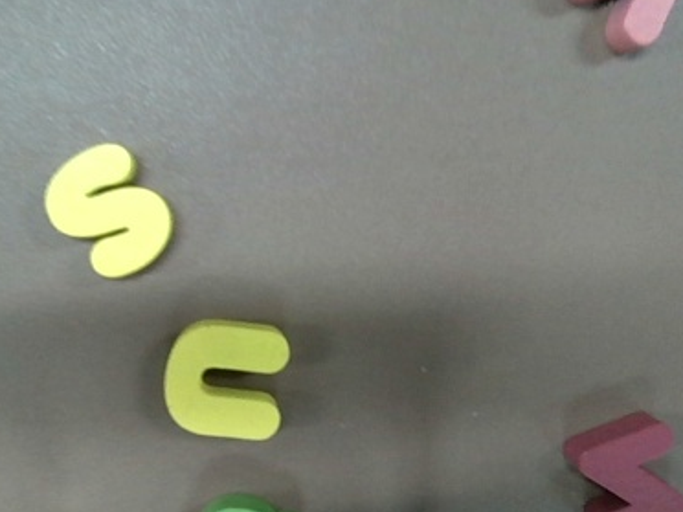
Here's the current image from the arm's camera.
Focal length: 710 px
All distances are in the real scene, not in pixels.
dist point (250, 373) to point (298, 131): 2.0 inches
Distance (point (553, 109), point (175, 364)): 3.7 inches
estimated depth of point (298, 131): 5.8 inches
